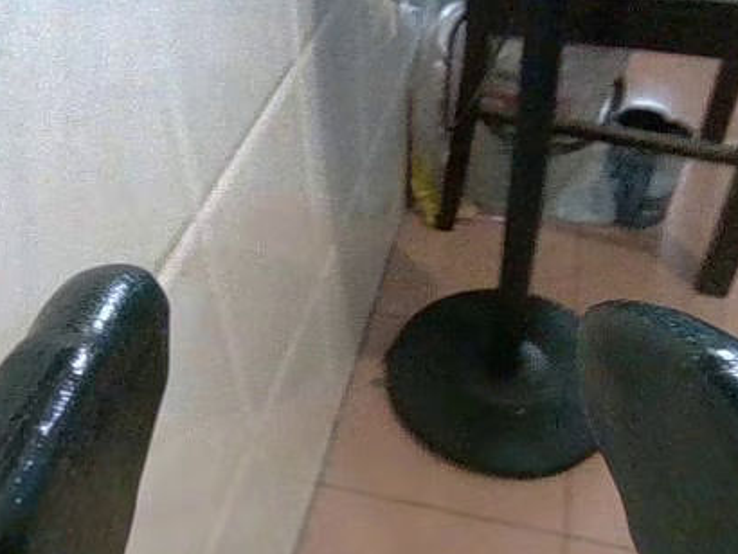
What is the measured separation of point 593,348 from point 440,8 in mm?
1076

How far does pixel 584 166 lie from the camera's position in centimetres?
103.8

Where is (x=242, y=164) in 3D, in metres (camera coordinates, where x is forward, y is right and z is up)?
(0.472, -0.082, 0.073)

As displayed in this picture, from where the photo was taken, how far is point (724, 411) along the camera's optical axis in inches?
2.81

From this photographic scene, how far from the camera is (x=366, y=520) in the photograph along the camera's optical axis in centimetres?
81.7

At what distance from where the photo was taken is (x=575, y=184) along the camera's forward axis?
105.8 centimetres

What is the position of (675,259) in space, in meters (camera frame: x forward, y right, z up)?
(1.044, 0.428, 0.024)

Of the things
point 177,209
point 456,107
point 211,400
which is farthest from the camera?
point 456,107

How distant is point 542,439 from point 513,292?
177mm

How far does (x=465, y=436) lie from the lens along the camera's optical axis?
0.86 m

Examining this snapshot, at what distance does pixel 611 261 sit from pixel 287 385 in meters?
0.57

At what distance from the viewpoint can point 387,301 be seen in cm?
100.9

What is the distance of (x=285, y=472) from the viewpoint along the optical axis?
0.72 metres

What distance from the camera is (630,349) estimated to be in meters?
0.09

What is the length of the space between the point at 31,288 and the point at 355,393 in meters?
0.66

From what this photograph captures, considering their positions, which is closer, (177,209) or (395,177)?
(177,209)

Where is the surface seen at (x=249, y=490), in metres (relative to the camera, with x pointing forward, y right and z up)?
(0.595, -0.098, -0.174)

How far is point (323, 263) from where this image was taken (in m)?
0.72

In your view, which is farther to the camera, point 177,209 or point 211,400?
point 211,400

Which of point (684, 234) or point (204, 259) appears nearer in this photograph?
point (204, 259)

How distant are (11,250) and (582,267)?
0.89m

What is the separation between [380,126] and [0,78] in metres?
0.64

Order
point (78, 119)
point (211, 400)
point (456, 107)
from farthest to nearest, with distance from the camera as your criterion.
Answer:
point (456, 107), point (211, 400), point (78, 119)
